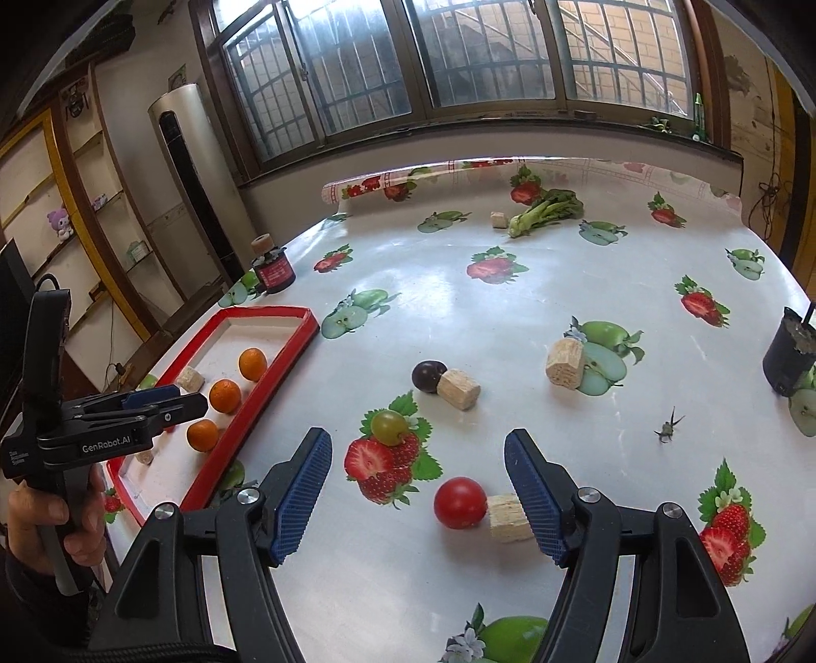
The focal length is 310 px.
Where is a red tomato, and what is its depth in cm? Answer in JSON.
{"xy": [460, 502], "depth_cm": 16.1}
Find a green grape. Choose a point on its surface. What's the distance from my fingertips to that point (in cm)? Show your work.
Where the fingertips would meet: pixel (418, 438), depth ≈ 12.9 cm
Green grape: pixel (390, 427), depth ≈ 21.6 cm
Ahead = object depth - fingertip depth = 21.6 - 12.9 = 8.7 cm
Right of the fingertips ≈ -1.9 cm
Down from the fingertips ≈ 1.7 cm
Total distance = sqrt(ahead^2 + right^2 + down^2) = sqrt(8.7^2 + (-1.9)^2 + 1.7^2) = 9.1 cm
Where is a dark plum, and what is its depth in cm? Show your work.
Position in the image: (428, 376)
Edge pixels: (420, 391), (434, 360)
Size in the image = sqrt((434 - 420)^2 + (391 - 360)^2) = 34 px
Real size ≈ 2.6 cm
Depth = focal length * real size / size in the image = 310 * 2.6 / 34 = 23.7 cm
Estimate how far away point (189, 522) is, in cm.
6.1
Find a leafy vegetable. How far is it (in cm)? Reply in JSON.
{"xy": [548, 210], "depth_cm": 41.4}
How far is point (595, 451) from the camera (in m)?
0.183
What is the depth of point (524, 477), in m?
0.095
